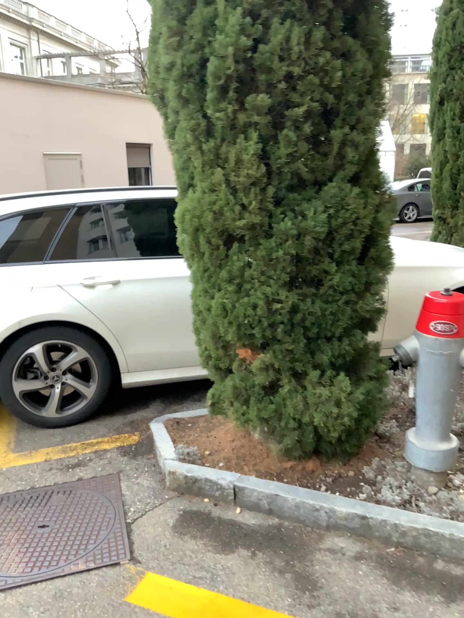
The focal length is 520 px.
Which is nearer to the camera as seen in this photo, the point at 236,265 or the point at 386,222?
the point at 236,265

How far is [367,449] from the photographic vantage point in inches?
108

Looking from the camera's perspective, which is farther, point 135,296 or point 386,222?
point 135,296

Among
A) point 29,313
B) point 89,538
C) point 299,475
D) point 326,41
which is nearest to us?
point 326,41

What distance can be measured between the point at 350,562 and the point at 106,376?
1887 mm

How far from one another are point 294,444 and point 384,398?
1.63 ft

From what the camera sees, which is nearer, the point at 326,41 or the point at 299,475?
the point at 326,41

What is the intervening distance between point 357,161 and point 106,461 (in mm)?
1972

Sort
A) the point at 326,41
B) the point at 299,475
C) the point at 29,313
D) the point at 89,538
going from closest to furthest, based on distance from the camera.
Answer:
the point at 326,41 → the point at 89,538 → the point at 299,475 → the point at 29,313

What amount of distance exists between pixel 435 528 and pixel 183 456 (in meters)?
1.21

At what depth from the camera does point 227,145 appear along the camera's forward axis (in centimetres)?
200

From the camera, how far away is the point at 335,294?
86.8 inches

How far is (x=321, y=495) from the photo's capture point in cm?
214

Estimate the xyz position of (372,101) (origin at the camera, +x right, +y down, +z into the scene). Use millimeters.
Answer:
(549, -782, 2010)

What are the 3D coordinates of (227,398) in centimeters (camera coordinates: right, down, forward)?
(-2, 45, 242)

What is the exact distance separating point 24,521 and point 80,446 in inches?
26.8

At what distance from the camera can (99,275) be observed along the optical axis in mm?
3148

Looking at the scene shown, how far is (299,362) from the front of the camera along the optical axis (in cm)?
229

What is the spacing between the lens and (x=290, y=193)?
2.08m

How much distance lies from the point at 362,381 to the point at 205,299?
0.83 metres

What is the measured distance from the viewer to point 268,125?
6.54ft

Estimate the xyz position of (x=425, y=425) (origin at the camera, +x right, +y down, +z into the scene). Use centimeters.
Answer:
(85, 54, 225)

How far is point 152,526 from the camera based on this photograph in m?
2.19
